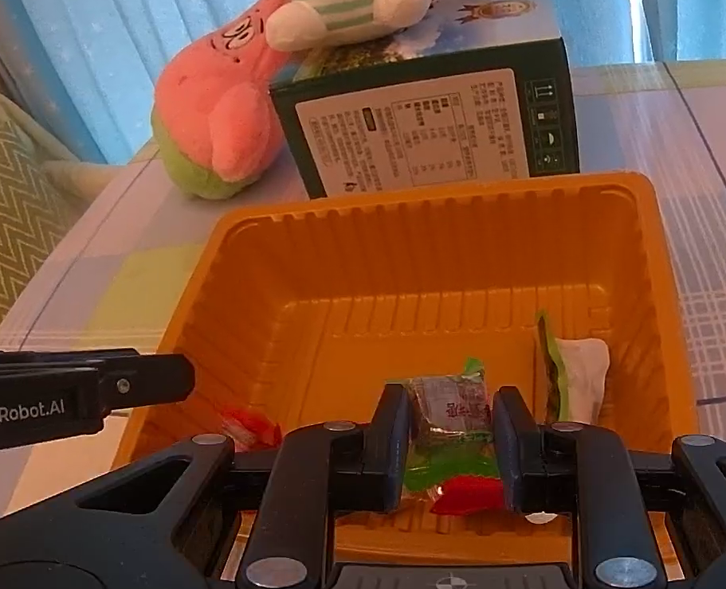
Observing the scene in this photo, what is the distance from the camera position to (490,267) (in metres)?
0.35

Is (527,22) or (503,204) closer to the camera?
(503,204)

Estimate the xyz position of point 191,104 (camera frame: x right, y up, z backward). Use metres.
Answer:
(-0.153, 0.161, -0.489)

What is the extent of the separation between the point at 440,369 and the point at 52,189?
1.08 meters

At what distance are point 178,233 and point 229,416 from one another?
0.25 metres

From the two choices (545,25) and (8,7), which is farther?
(8,7)

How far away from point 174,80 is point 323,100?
193 mm

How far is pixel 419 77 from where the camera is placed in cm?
36.6

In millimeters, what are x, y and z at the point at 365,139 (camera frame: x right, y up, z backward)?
(0, 107, -405)

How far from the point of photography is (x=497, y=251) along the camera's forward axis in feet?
1.13

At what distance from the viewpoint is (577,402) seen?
10.70 inches

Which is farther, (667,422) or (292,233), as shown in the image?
(292,233)

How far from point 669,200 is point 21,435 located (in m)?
0.41

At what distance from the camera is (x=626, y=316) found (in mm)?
291

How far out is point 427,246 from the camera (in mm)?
356

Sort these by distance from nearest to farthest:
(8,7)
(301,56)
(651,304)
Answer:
(651,304) < (301,56) < (8,7)

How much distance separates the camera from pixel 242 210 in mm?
387

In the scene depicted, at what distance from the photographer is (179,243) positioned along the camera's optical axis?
1.706 ft

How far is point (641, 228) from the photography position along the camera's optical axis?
0.27 m

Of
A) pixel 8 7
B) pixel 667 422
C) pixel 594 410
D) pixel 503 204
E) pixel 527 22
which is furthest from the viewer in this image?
pixel 8 7

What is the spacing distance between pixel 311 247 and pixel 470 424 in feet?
0.88

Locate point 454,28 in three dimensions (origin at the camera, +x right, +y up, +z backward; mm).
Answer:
(59, 182, -378)

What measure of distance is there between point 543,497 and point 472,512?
185 mm
